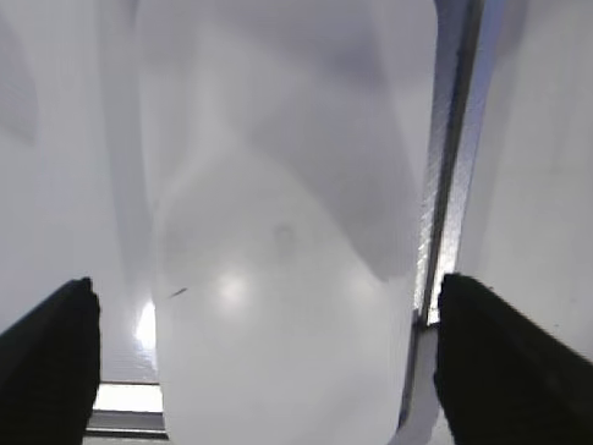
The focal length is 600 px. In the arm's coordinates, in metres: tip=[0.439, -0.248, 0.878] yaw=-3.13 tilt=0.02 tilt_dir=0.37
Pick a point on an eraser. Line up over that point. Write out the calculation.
Eraser: pixel (287, 199)
Where the gripper would land: (266, 274)
Error right in the image ≈ 0.005 m
Error up in the image ≈ 0.018 m
Image right, in the arm's axes = (cos(yaw), sin(yaw)) = (cos(-3.13), sin(-3.13)) = (-1.000, -0.012)
Image up, in the arm's axes = (-sin(yaw), cos(yaw)) = (0.012, -1.000)
Move = error right × image right + error up × image up = 0.005 × (-1.000, -0.012) + 0.018 × (0.012, -1.000) = (-0.005, -0.018) m
Goal = tip + move = (0.439, -0.248) + (-0.005, -0.018) = (0.434, -0.266) m
Length of the move = √((-0.005)² + (-0.018)²) = 0.019 m
Lined up before moving (within 0.02 m)? 0.019 < 0.02, so yes
